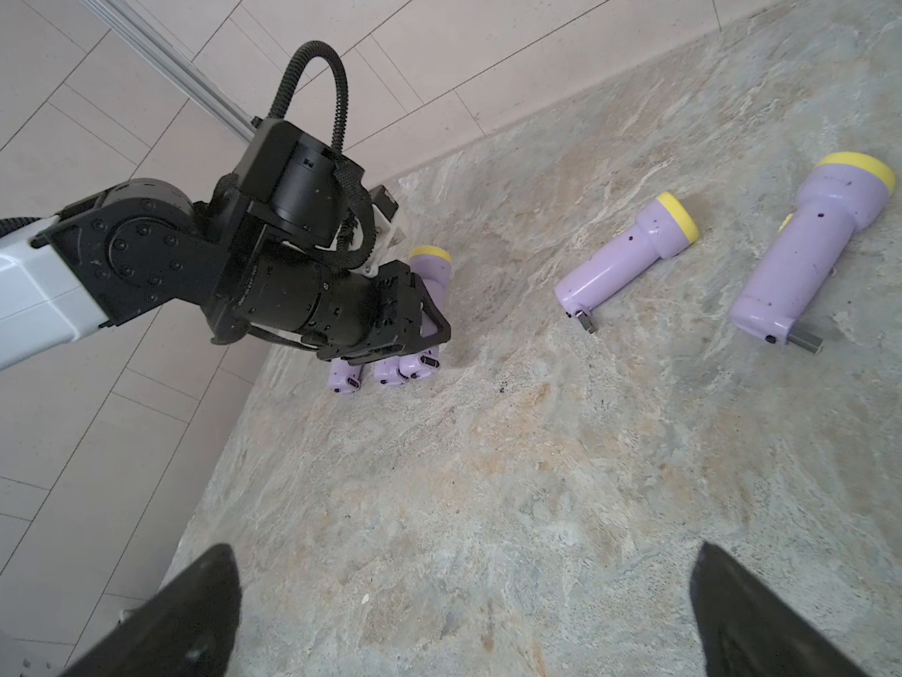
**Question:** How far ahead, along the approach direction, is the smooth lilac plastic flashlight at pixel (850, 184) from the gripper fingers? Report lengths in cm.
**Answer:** 22.7cm

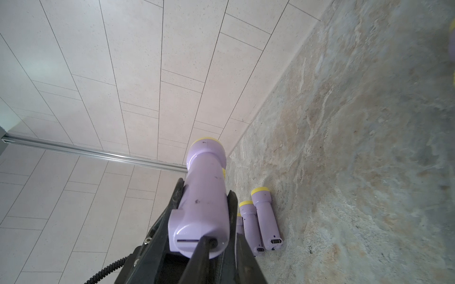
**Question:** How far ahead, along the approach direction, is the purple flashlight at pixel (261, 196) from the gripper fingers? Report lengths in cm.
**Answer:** 23.1cm

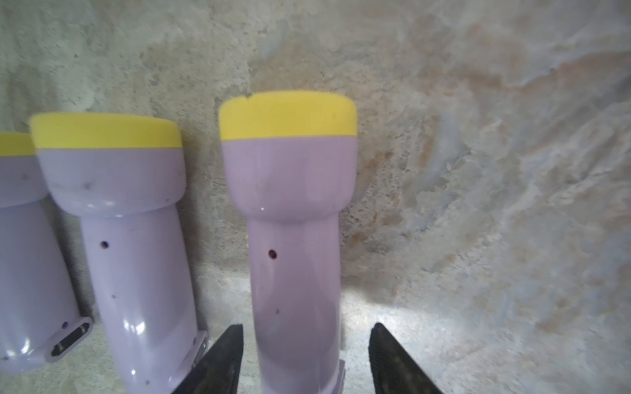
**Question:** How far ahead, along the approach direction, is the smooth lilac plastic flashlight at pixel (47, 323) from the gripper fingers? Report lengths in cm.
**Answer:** 1.8cm

